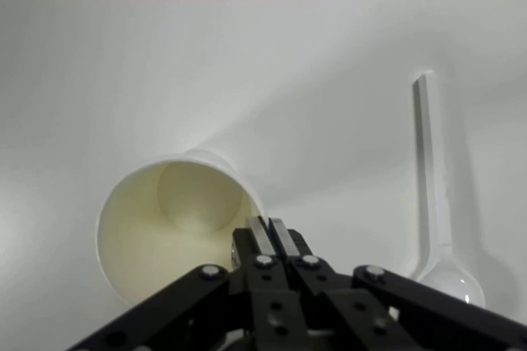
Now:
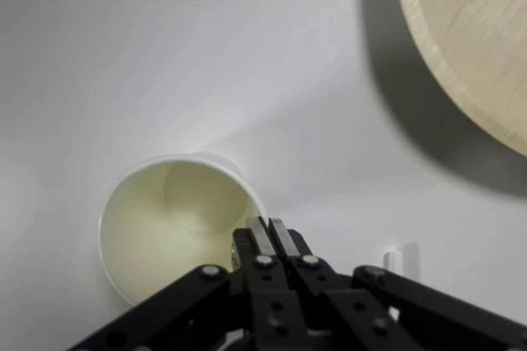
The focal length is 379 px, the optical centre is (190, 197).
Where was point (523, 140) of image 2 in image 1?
out of view
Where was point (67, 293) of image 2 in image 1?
[70, 204]
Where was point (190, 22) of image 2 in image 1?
out of view
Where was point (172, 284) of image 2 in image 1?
on the gripper
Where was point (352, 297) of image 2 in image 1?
on the gripper
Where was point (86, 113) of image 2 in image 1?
out of view
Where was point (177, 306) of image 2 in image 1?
on the gripper
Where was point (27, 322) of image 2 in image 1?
[35, 246]
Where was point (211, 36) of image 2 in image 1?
out of view
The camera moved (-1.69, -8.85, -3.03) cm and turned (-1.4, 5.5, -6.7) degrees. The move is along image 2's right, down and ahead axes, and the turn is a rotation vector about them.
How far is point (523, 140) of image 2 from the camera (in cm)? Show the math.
Match in image 1: out of view, so can't triangulate
Estimated depth: about 18.3 cm
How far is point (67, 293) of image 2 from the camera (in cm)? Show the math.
Match in image 1: (70, 204)
Lens distortion: small
Without the rotation = (70, 204) rotated by (1.4, -5.5, 6.7) degrees = (29, 178)
Parallax in y = 178 - 293 = -115 px
Pixels from centre = 178 - 197 = -19 px
Depth = (focal length * move down - pixels from centre * move ahead) / parallax = (379 * (-8.85) - (-19) * (-3.03)) / (-115) = (-3354.15 - 57.57) / (-115) = -3411.72 / (-115) = 29.7 cm
